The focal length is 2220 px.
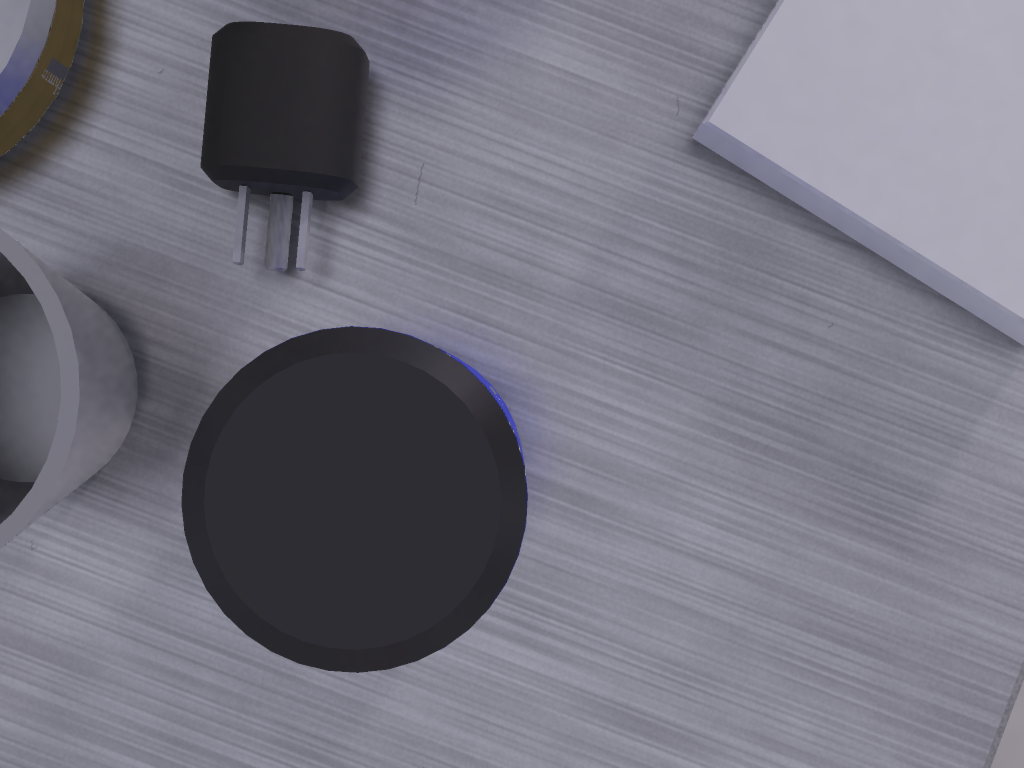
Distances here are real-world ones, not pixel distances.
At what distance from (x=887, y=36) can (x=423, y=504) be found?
6.43 inches

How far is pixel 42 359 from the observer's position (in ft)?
1.53

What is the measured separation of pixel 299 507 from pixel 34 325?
150 millimetres

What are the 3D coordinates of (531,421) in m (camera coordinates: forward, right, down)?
(0.470, 0.004, 0.008)

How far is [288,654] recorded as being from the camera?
1.111ft

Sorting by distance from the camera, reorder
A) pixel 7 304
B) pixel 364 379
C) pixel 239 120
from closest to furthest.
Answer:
pixel 364 379 < pixel 239 120 < pixel 7 304

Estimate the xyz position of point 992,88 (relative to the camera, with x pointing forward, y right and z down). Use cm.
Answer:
(44.2, 9.6, -5.9)

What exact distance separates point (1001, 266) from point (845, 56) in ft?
0.17

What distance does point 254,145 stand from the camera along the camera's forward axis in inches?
16.98

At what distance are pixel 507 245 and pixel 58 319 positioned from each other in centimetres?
13.5

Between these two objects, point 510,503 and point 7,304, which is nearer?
point 510,503

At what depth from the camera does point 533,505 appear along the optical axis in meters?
0.47

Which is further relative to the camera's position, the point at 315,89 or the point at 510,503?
the point at 315,89

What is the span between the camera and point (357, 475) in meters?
0.34

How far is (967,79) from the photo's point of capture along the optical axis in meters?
0.44

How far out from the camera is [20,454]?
0.47 meters

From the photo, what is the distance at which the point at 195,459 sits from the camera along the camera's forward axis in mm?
338
